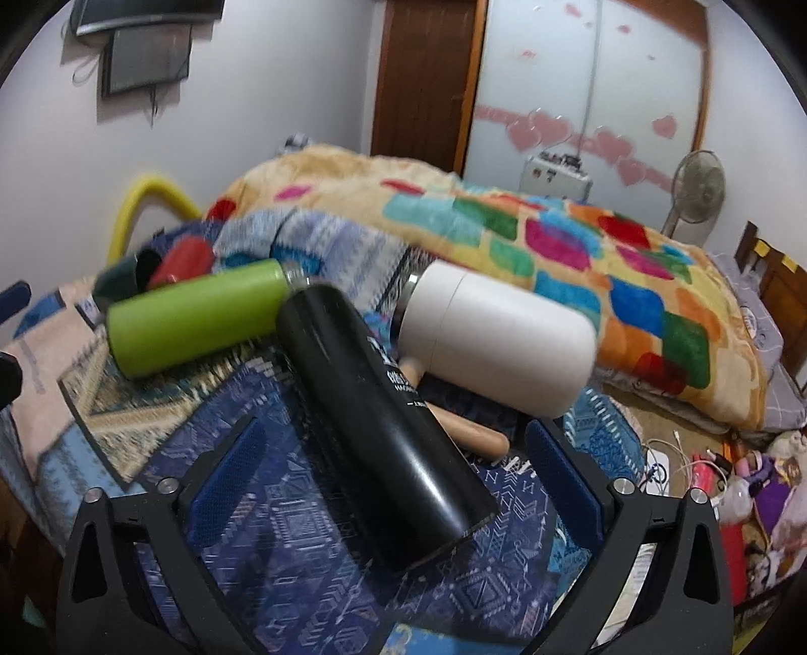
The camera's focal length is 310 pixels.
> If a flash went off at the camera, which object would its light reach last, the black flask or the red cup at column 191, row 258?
The red cup.
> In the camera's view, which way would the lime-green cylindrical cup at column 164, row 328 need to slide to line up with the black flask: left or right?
Right.
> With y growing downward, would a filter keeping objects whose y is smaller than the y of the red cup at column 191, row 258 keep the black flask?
No.
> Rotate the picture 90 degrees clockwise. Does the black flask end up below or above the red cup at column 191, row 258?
Below.
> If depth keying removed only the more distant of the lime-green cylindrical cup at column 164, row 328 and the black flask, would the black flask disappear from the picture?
No.
